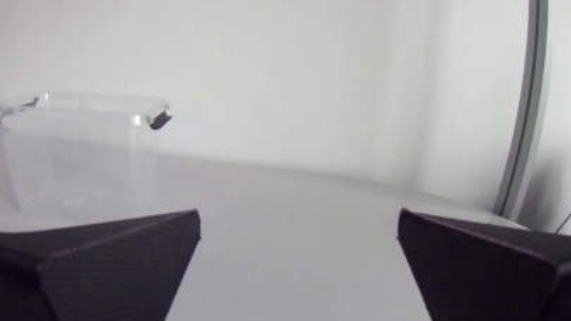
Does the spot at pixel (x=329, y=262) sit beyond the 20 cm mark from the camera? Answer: yes
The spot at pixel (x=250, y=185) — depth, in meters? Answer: roughly 0.682 m
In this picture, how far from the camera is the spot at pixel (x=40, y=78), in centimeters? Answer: roughly 75.6 cm
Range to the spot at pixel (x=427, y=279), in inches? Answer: roughly 3.5 in
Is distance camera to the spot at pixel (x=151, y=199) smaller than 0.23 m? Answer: no
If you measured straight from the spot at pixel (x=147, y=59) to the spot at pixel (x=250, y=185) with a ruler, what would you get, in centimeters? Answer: roughly 42.6 cm
